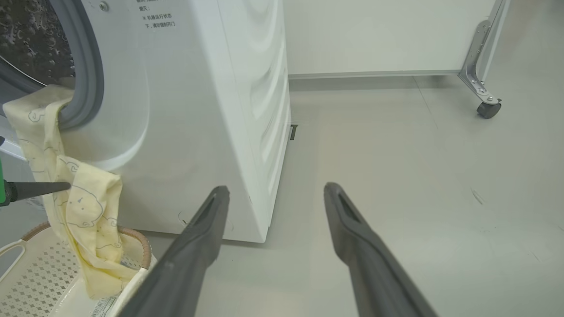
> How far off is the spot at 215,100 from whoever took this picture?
roughly 25.5 cm
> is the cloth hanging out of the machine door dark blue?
no, it's pale yellow
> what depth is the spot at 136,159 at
roughly 34.4 cm
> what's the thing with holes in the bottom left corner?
a laundry basket
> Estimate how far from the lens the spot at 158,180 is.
roughly 37.3 cm
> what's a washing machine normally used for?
washing clothes
